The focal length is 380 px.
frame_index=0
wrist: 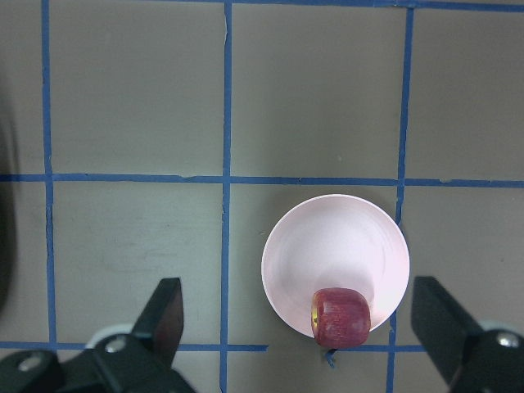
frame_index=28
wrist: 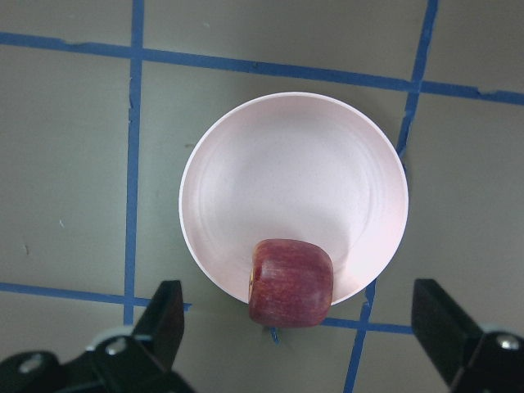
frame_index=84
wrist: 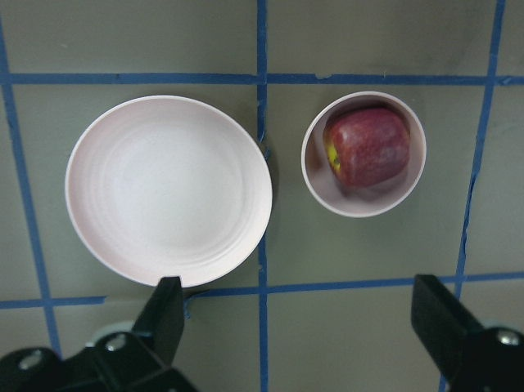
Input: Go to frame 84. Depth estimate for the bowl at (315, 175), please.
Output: around 37.9 centimetres
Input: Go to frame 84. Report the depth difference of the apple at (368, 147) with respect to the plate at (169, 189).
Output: around -6.0 centimetres
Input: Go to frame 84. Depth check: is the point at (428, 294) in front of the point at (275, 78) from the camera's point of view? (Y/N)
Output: Y
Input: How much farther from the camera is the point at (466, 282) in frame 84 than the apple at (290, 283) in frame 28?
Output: 17.9 centimetres
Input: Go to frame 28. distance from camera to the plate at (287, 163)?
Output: around 34.2 centimetres
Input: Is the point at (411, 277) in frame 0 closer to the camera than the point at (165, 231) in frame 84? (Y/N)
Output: N
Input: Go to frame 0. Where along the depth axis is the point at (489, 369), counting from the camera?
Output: around 8.0 centimetres
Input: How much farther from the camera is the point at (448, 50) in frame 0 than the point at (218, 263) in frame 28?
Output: 15.8 centimetres
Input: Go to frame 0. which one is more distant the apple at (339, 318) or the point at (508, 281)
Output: the point at (508, 281)
